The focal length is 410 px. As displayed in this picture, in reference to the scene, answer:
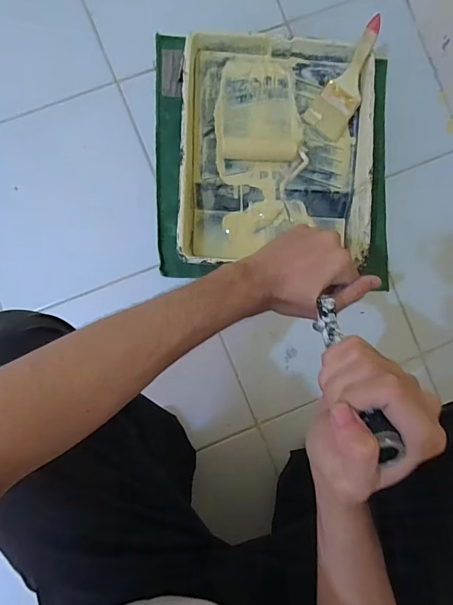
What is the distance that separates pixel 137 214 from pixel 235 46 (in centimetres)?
28.8

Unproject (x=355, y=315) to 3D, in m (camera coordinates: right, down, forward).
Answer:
(0.213, 0.023, 0.669)

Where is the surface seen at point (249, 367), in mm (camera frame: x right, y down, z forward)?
(37, 107, 663)

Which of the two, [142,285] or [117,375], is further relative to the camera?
[142,285]

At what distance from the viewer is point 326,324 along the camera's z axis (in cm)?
32.5

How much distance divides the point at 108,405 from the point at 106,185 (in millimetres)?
484

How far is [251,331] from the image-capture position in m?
0.669

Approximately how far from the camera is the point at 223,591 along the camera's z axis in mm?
453

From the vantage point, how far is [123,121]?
2.241 ft

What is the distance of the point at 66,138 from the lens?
679mm

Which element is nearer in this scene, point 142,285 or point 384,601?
point 384,601

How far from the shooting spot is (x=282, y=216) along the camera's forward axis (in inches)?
26.36

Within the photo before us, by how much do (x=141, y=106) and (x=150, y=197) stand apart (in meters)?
0.148

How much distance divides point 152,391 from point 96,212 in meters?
0.299

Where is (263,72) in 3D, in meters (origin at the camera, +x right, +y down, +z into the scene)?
(0.058, -0.351, 0.652)

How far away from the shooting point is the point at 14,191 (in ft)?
2.208

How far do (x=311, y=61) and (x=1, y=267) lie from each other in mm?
576

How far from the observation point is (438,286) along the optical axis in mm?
671

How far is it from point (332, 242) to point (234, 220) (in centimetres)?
32.4

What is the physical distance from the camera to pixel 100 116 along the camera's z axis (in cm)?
68.3
